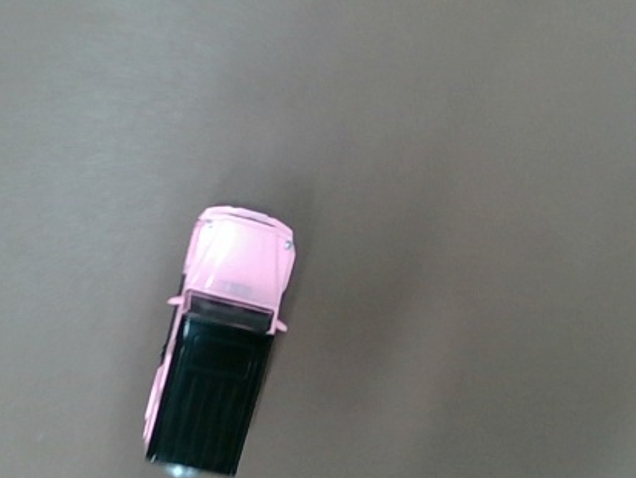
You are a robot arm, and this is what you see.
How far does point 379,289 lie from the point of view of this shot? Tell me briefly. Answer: 33 centimeters or so.
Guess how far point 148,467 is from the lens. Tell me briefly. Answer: Roughly 31 centimeters.
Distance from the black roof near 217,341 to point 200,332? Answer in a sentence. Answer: That's roughly 1 centimeter.
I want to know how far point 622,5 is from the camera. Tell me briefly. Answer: About 34 centimeters from the camera.
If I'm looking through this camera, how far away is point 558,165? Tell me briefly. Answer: About 34 centimeters.
